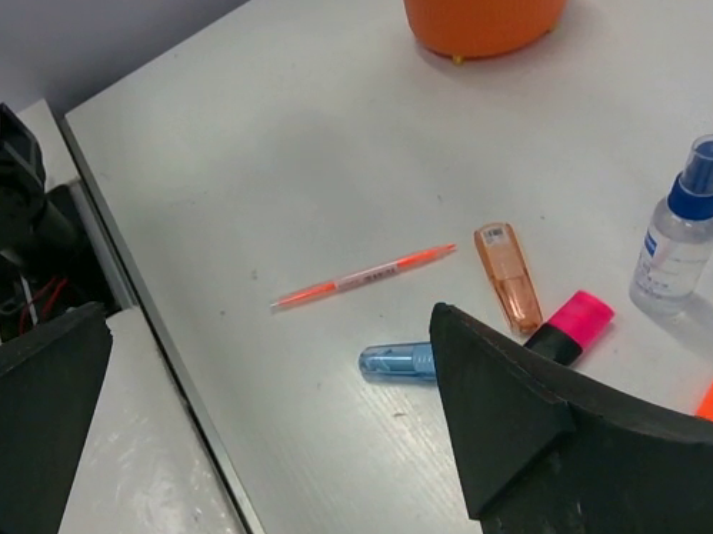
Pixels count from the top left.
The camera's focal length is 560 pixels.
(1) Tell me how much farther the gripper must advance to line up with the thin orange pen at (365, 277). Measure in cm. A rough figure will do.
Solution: 17
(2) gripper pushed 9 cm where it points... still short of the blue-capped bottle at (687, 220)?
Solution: Yes
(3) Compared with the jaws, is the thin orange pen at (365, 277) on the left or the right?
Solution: right
